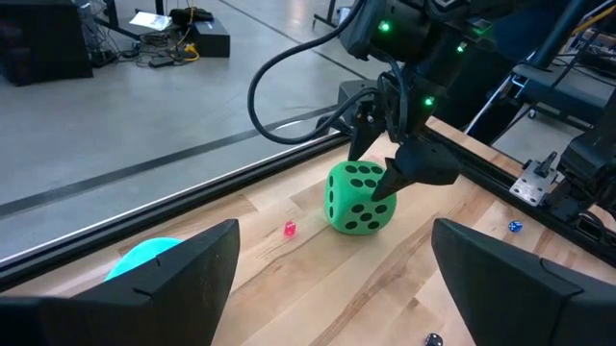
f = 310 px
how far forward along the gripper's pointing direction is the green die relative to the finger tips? 0.275 metres
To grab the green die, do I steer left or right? right
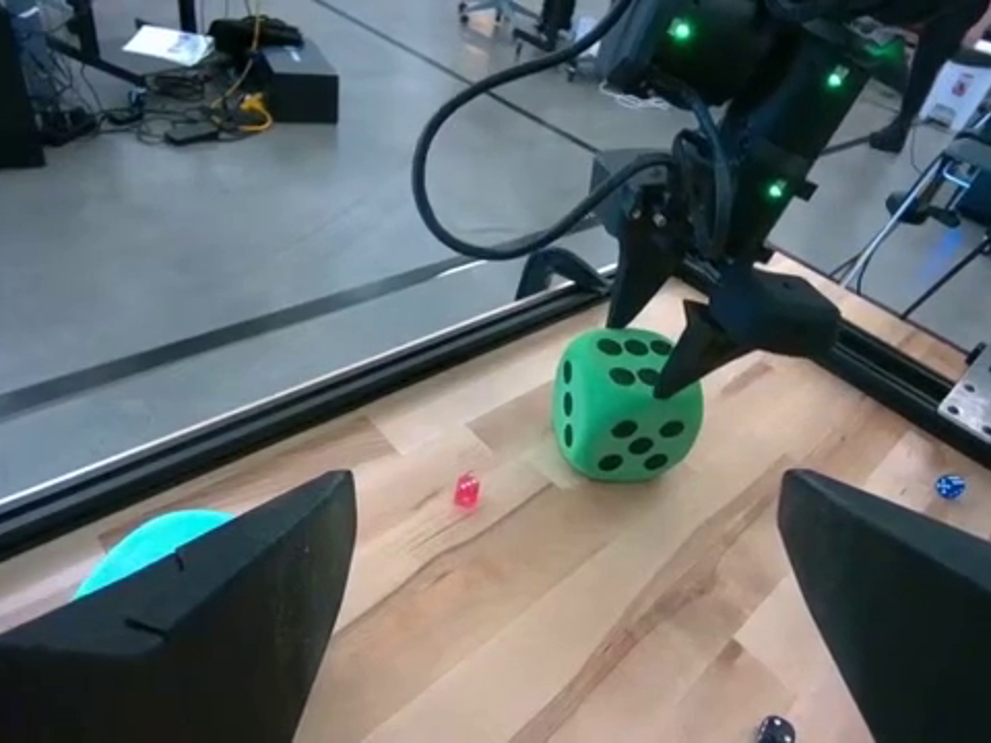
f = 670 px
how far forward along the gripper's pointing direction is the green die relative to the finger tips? 0.298 metres
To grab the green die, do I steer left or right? right
